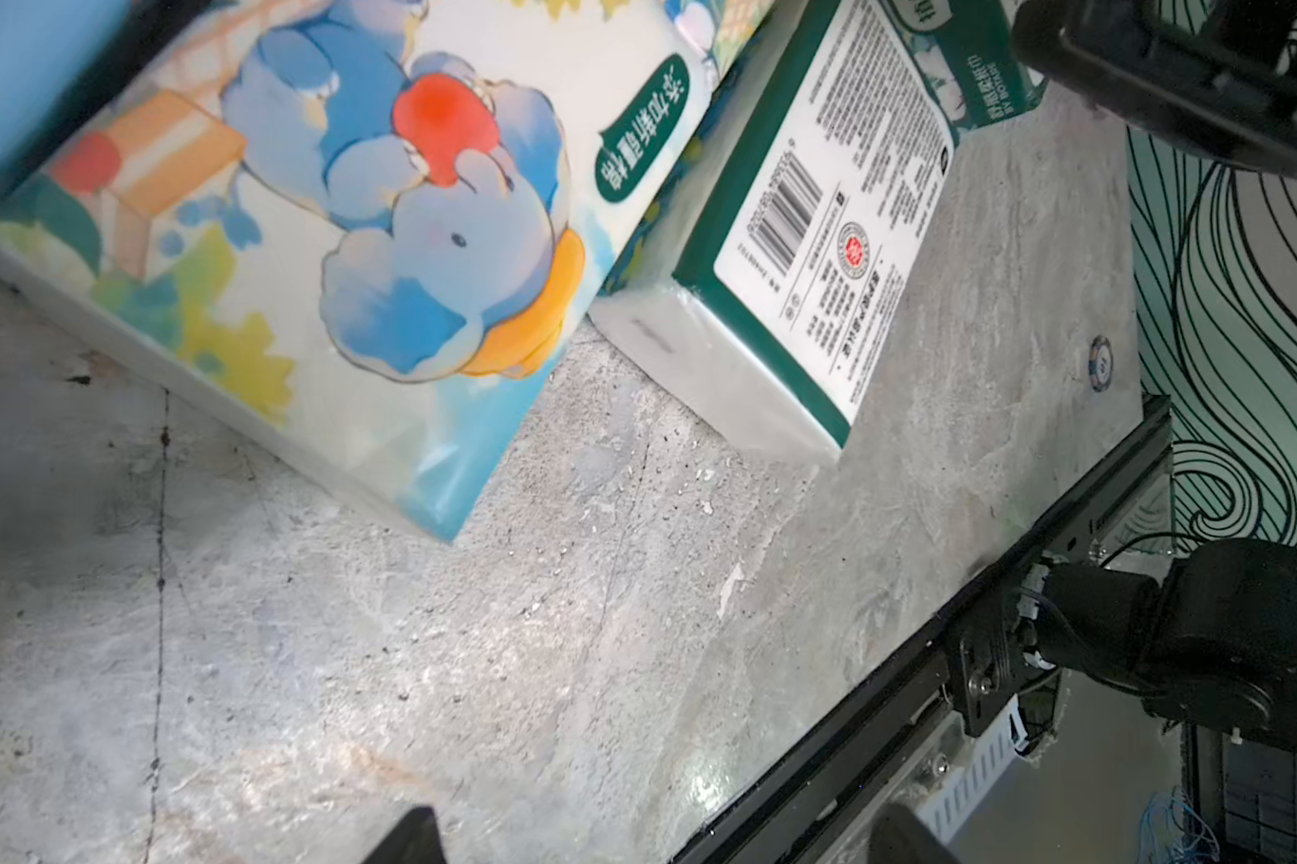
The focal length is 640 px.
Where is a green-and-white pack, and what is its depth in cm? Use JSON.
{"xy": [755, 289], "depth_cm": 19.0}
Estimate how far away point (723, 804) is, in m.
0.274
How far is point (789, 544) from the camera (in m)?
0.292
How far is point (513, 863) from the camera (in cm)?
21.6
